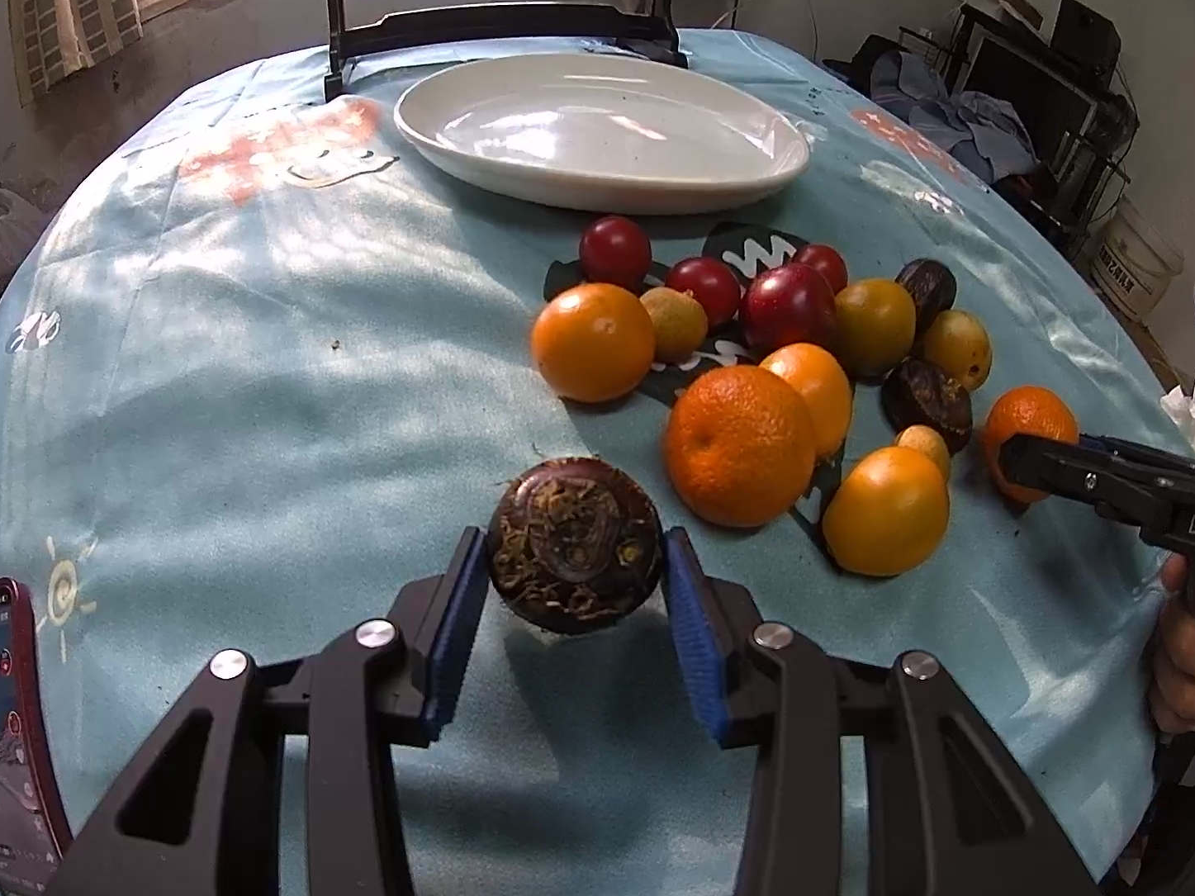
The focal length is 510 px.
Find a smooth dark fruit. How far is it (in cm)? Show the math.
Pixel: (574, 532)
Endpoints: (571, 458), (579, 634)
Span in pixels = sqrt((579 - 571)^2 + (634 - 458)^2) = 176 px
Real span ≈ 4.1 cm
Depth = focal length * real span / span in pixels = 510 * 4.1 / 176 = 11.9 cm
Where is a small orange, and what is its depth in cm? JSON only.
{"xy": [739, 438], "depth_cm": 12.5}
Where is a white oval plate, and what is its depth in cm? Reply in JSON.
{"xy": [602, 133], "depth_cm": 29.7}
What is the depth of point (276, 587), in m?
0.120
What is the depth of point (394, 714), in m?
0.063
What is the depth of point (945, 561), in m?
0.136
